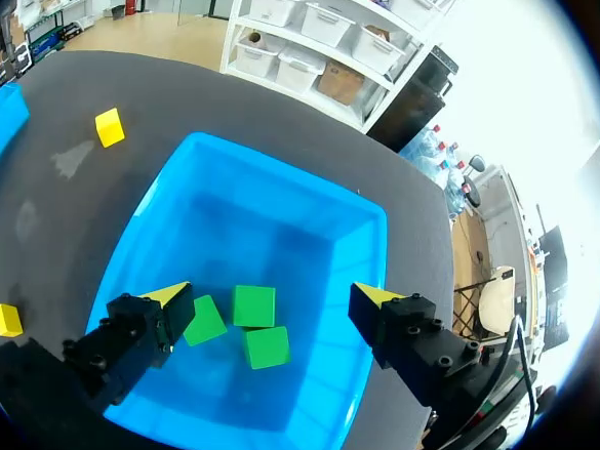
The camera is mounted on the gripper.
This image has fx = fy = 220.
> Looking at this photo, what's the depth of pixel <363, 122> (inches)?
Around 53.7 in.
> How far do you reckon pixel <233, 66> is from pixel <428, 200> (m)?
Roughly 1.496 m.
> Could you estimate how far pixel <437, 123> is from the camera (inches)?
Its depth is about 57.5 in.
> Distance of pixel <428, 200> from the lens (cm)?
Its depth is about 34.1 cm.
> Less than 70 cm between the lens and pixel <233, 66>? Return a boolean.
False
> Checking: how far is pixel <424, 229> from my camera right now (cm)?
I'd estimate 30.6 cm.
